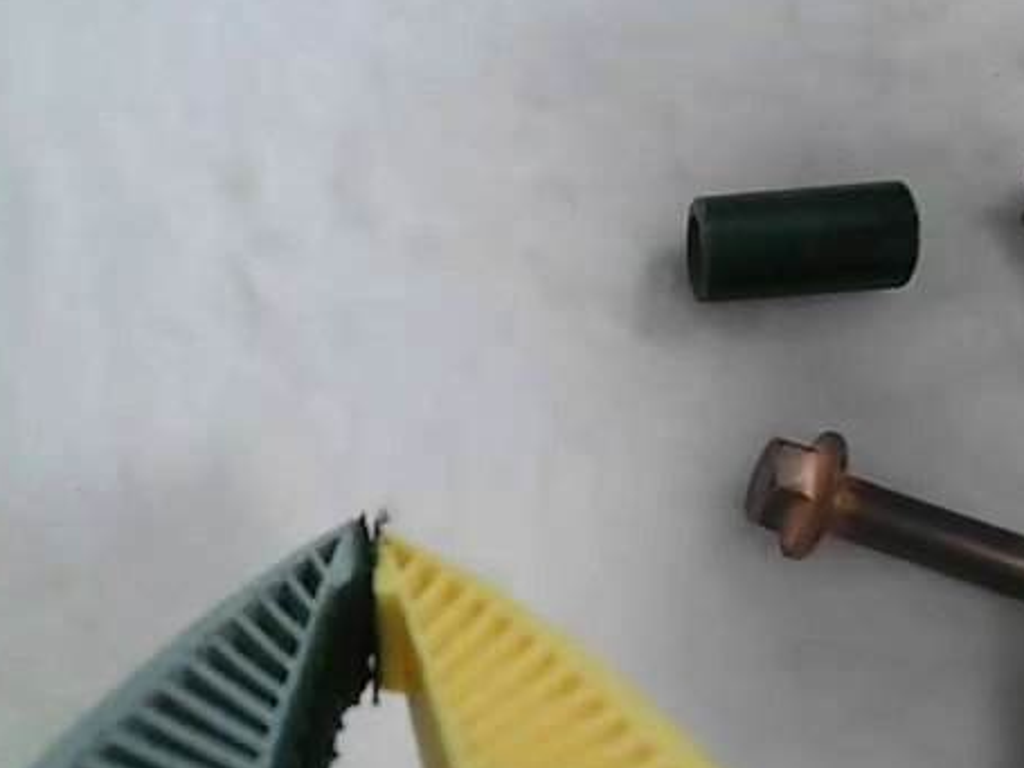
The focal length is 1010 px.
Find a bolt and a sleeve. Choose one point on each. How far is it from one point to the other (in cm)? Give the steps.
Bolt: at (937, 539), depth: about 16.7 cm
Sleeve: at (802, 242), depth: about 17.4 cm
Offset across the image: about 5.3 cm
Depth offset = 17.4 - 16.7 = 0.7 cm
Straight-line distance = sqrt(offset across the image^2 + depth offset^2) = sqrt(5.3^2 + 0.7^2) = 5.3 cm
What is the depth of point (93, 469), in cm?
20.2
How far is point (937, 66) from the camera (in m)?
0.200
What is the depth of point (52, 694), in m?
0.189
